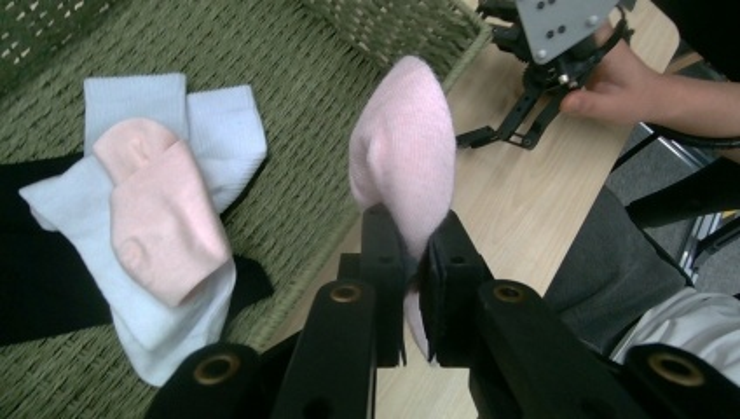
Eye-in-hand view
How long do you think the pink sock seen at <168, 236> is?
My estimate is 0.119 meters.

